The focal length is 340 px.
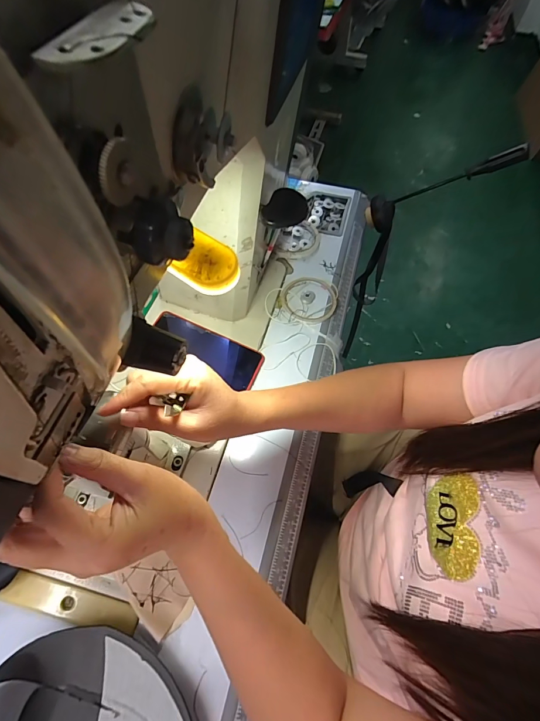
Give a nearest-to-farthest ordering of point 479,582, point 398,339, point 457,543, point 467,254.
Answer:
point 479,582 < point 457,543 < point 398,339 < point 467,254

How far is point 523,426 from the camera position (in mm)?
239

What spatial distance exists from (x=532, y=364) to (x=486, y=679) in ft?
0.722

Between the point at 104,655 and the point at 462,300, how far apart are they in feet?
5.346

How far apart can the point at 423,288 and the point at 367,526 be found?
1.333m

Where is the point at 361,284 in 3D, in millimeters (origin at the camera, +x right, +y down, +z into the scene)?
(232, -194, 867)

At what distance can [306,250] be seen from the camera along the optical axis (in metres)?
0.613

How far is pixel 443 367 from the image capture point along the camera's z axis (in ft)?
1.245

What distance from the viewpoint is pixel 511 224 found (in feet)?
5.481

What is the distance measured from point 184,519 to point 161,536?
1.8 centimetres

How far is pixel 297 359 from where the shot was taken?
51.2 centimetres

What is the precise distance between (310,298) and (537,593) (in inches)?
17.40

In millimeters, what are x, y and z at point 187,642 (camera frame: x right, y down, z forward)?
(-84, 286, 347)

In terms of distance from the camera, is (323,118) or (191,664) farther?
(323,118)

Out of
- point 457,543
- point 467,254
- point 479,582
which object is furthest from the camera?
point 467,254

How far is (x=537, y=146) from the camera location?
1.764m

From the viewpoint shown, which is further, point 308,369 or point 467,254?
point 467,254

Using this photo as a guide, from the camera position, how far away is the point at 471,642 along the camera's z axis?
0.679ft

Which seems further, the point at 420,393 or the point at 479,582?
the point at 420,393

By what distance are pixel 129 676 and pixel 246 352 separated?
37.2 centimetres

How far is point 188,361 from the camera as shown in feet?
0.908

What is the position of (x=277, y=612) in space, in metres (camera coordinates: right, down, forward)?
(0.006, 0.197, 0.267)

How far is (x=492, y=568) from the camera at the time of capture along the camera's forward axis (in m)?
0.235
